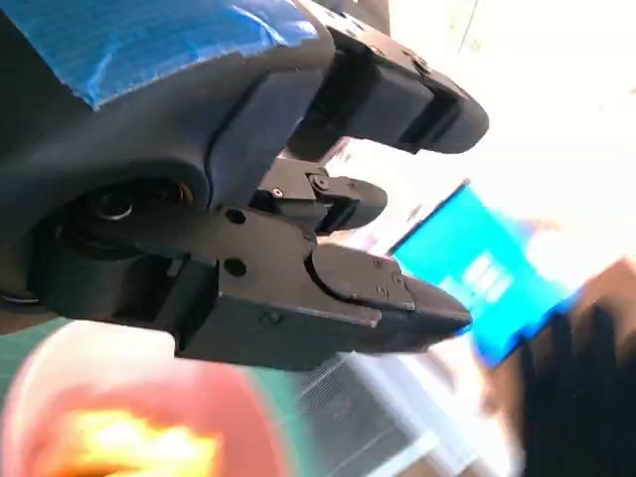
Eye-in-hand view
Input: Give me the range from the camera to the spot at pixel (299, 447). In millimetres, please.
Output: 483mm
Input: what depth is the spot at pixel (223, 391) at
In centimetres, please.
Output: 33.6cm
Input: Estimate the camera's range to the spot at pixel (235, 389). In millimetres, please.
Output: 336mm
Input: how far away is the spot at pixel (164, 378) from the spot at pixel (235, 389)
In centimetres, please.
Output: 6.0cm
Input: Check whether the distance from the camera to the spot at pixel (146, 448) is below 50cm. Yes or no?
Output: yes
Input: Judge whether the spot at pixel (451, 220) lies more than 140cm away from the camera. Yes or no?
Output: no
